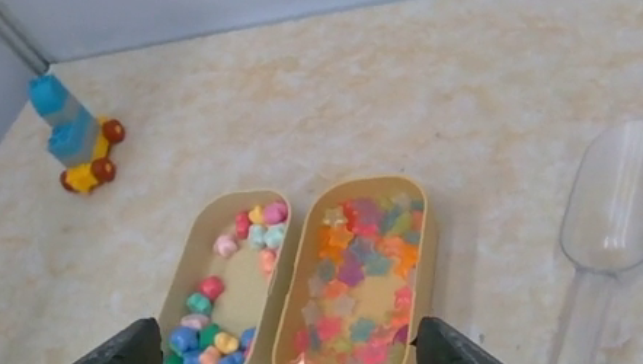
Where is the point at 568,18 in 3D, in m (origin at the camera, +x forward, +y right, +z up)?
(0.605, 0.229, 0.151)

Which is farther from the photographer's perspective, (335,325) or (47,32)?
(47,32)

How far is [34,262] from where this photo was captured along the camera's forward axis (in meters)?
0.698

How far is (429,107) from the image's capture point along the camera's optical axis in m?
0.604

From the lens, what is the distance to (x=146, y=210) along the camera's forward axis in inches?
26.56

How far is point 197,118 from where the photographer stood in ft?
2.436

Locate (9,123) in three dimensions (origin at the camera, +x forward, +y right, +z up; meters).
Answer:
(0.985, -0.491, 0.092)

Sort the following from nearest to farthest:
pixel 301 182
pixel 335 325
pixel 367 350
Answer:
pixel 367 350, pixel 335 325, pixel 301 182

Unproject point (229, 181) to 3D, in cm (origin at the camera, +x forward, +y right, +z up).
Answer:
(65.0, -9.6, 0.0)

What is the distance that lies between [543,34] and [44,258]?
0.571 m

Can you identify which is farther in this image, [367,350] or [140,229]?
[140,229]

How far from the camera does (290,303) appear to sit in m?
0.470

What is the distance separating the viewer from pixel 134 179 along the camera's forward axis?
28.26 inches

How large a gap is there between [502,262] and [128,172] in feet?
1.478

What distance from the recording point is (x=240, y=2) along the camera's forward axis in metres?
0.830

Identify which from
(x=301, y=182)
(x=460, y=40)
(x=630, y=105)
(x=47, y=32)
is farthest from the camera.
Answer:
(x=47, y=32)

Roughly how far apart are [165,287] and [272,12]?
40.2 centimetres

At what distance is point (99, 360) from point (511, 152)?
47.0cm

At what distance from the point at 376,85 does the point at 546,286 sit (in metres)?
0.289

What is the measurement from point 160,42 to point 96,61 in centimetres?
10.8

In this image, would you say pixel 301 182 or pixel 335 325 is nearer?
pixel 335 325

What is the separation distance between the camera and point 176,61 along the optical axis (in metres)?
0.846

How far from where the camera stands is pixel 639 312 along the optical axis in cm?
40.7
